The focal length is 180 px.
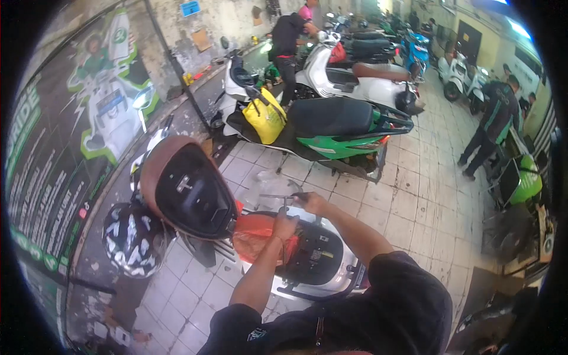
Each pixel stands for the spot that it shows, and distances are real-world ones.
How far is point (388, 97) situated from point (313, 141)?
1.02 m

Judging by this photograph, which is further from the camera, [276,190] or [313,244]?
[276,190]

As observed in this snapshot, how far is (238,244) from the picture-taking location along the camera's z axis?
77.5 cm

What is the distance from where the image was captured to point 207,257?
103.0cm

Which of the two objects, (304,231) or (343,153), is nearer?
(304,231)

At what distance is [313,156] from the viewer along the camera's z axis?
1474 mm

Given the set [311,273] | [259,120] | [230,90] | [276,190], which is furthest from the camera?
[276,190]

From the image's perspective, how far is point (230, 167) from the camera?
2.05m

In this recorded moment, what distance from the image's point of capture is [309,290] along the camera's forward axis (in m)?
0.64

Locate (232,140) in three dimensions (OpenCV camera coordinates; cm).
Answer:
(-73.0, -49.6, 244.6)

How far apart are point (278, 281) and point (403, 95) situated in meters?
1.92

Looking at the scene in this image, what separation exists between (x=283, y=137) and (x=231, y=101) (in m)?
0.59

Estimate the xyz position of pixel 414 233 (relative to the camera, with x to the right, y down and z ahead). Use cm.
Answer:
(122.2, 54.6, 133.4)

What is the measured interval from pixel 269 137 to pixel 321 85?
0.98 metres

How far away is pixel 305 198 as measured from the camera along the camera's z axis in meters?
0.64

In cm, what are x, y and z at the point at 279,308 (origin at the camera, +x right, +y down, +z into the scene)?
(-4.1, 110.5, 121.9)

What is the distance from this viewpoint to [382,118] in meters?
1.06

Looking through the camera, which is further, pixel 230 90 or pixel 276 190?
pixel 276 190

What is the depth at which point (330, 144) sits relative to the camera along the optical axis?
4.220 feet

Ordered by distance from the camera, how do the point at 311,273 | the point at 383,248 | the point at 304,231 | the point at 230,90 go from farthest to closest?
1. the point at 230,90
2. the point at 304,231
3. the point at 311,273
4. the point at 383,248

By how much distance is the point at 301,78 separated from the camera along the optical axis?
1.96 meters

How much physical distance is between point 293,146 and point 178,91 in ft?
4.92

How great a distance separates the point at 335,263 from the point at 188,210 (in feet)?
2.15
